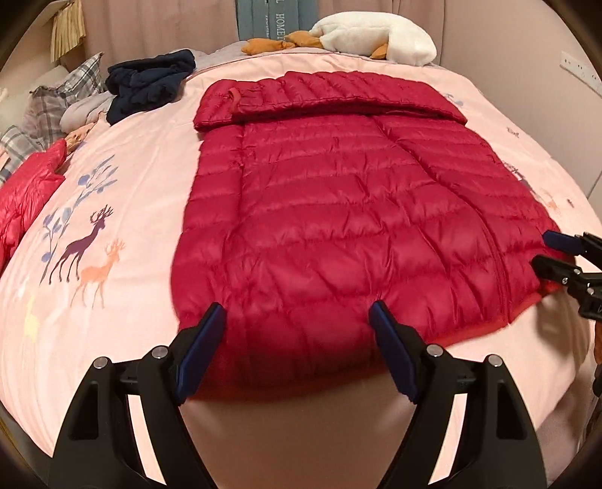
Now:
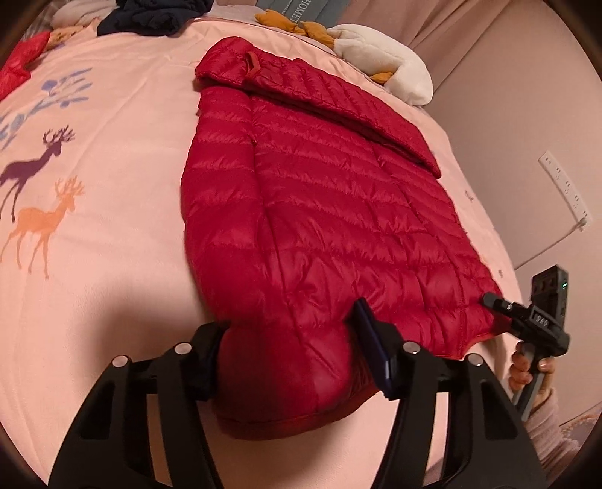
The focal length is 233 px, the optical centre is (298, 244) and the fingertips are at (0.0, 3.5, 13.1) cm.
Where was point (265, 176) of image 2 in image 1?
[247, 194]
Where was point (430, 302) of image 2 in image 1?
[451, 260]
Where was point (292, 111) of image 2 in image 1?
[281, 122]
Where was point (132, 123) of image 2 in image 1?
[153, 187]
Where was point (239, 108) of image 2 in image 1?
[230, 140]
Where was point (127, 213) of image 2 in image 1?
[155, 252]
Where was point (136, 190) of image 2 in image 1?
[160, 234]
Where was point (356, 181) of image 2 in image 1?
[344, 160]
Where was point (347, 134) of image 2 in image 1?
[342, 119]
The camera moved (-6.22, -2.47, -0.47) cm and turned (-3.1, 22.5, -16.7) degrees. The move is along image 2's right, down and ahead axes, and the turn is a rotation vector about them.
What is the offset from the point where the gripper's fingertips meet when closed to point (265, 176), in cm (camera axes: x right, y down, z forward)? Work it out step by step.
Match in image 1: (247, 194)
Lens distortion: small
Without the rotation = (247, 194) rotated by (3.1, -22.5, 16.7) degrees = (159, 141)
Parallax in x = 159 − 265 = -106 px
Pixels from centre = 159 − 298 = -139 px
Depth = (focal length × move right − pixels from centre × move ahead) / parallax = (233 × (-6.22) − (-139) × (-0.47)) / (-106) = (-1449.26 − 65.33) / (-106) = -1514.59 / (-106) = 14.3 cm
Right of the camera ≈ -2.1 cm
Down from the camera ≈ -4.4 cm
From the fingertips = (right, down, depth) − fingertips = (-2.1, -4.4, 14.3) − (0.0, 3.5, 13.1) = (-2.1, -7.9, 1.2) cm
Between the fingers? no
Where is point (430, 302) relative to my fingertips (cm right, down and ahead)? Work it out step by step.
Match in image 1: (451, 260)
Lens distortion: large, but it has little effect on this depth
Without the rotation = (451, 260) rotated by (3.1, -22.5, 16.7) degrees = (336, 271)
Parallax in x = 336 − 430 = -94 px
Pixels from centre = 336 − 298 = 38 px
Depth = (focal length × move right − pixels from centre × move ahead) / parallax = (233 × (-6.22) − 38 × (-0.47)) / (-94) = (-1449.26 − (-17.86)) / (-94) = -1431.4 / (-94) = 15.2 cm
Right of the camera ≈ 10.1 cm
Down from the camera ≈ 4.5 cm
From the fingertips = (right, down, depth) − fingertips = (10.1, 4.5, 15.2) − (0.0, 3.5, 13.1) = (10.1, 1.0, 2.1) cm
Between the fingers? no
